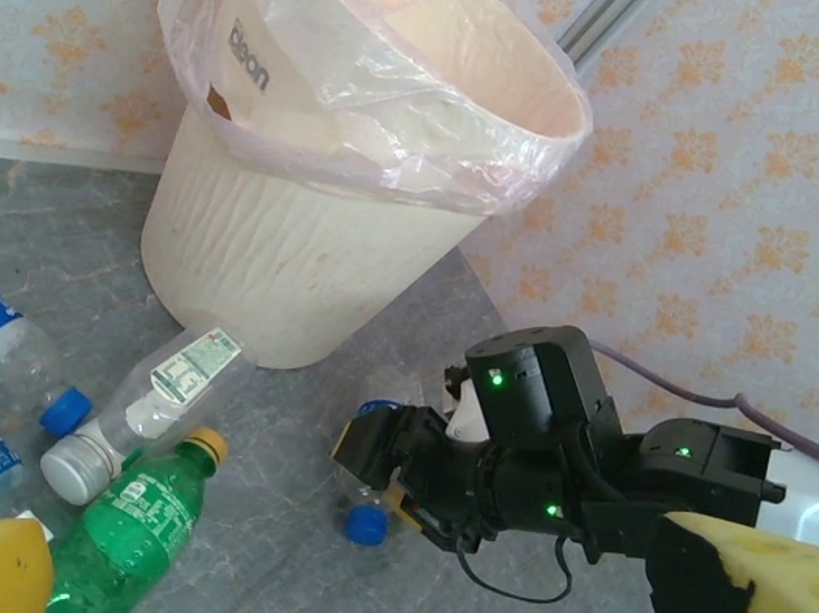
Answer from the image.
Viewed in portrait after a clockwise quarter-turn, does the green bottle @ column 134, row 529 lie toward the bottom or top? top
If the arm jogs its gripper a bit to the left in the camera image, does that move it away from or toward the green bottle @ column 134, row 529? toward
